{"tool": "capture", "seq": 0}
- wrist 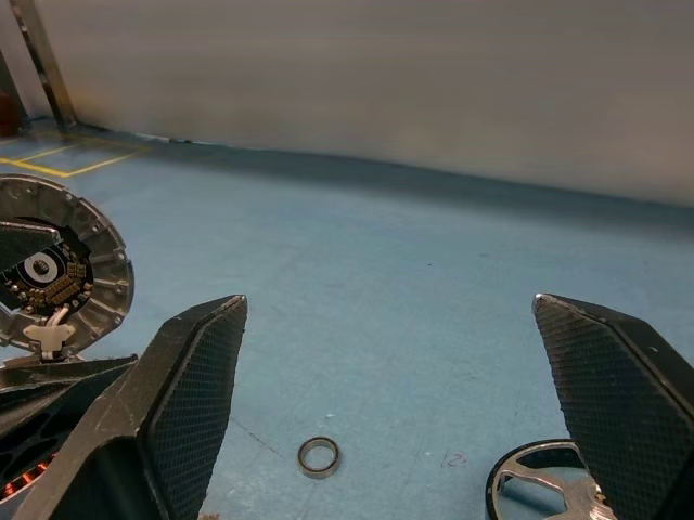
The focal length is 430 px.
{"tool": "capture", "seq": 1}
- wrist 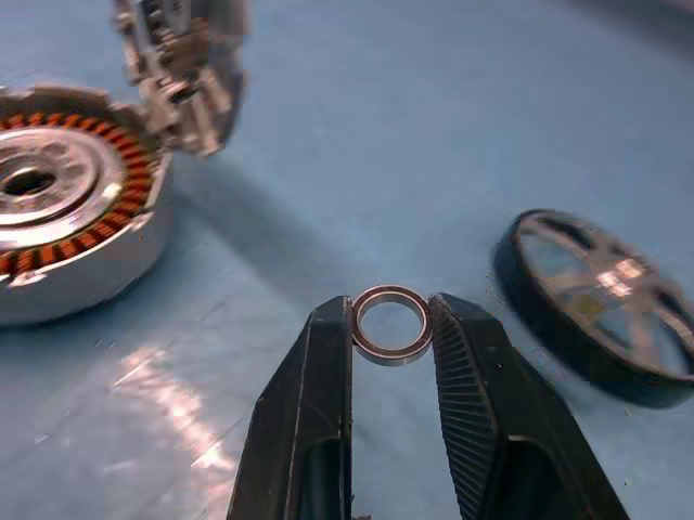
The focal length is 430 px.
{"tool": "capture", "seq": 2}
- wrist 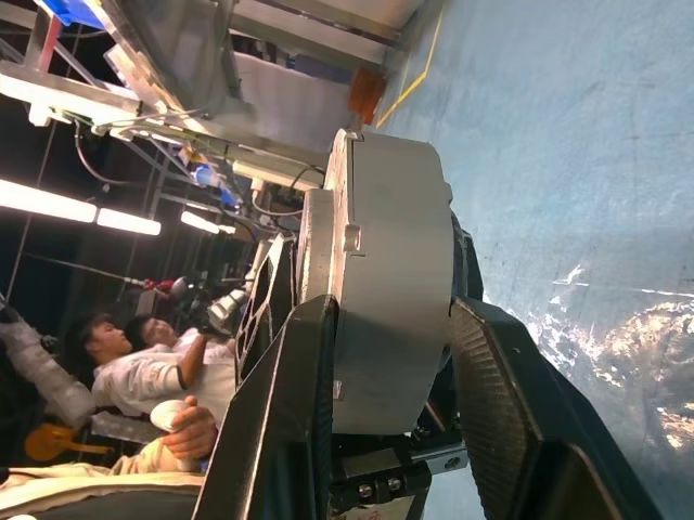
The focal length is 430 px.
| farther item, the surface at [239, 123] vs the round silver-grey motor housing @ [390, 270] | The surface at [239, 123]. |
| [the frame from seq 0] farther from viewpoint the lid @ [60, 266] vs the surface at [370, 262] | The surface at [370, 262]. |
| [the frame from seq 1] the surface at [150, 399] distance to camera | 13.5 cm. |
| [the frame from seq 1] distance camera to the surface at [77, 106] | 17.0 cm. |
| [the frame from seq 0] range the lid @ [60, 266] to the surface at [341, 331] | 16.6 cm. |
